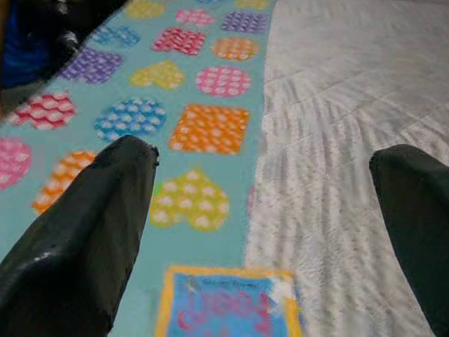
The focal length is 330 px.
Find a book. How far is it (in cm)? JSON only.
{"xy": [206, 302], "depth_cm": 35.5}
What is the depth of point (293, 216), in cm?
44.9
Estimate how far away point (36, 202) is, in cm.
44.2
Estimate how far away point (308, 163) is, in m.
0.524
